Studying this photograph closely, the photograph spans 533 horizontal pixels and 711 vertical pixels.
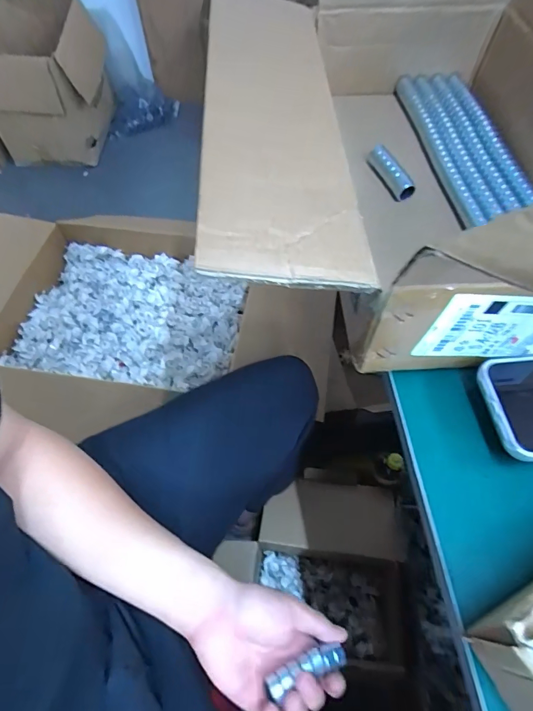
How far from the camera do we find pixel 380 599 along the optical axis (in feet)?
2.84

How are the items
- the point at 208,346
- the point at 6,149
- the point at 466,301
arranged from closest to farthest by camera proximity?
1. the point at 466,301
2. the point at 208,346
3. the point at 6,149

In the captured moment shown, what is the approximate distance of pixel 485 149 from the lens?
0.55 m

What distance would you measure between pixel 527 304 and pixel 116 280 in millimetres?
932

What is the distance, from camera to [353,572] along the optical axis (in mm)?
898

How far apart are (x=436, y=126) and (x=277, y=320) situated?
1.464ft

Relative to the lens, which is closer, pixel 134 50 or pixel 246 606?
pixel 246 606

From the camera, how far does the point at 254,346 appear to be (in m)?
0.89

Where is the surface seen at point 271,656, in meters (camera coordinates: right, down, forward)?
(0.005, 0.271, 0.365)

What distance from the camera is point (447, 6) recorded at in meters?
0.50

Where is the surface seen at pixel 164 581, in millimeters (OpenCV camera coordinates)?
(-90, 200, 359)

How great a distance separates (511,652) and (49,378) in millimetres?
764

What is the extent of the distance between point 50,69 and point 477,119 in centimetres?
147.3

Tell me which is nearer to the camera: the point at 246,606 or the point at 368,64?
the point at 246,606

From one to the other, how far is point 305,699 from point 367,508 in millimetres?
549

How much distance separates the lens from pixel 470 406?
0.35m

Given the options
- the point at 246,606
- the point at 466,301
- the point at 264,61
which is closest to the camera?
the point at 466,301

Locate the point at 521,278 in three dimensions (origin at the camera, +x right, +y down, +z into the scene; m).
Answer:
(0.107, -0.033, 0.171)

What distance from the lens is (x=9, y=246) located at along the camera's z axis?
1.07 metres

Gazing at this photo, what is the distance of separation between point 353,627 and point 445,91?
92.2 centimetres

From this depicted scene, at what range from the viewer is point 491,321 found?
0.973ft

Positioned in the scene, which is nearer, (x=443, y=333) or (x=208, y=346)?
(x=443, y=333)

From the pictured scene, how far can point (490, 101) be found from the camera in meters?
0.59
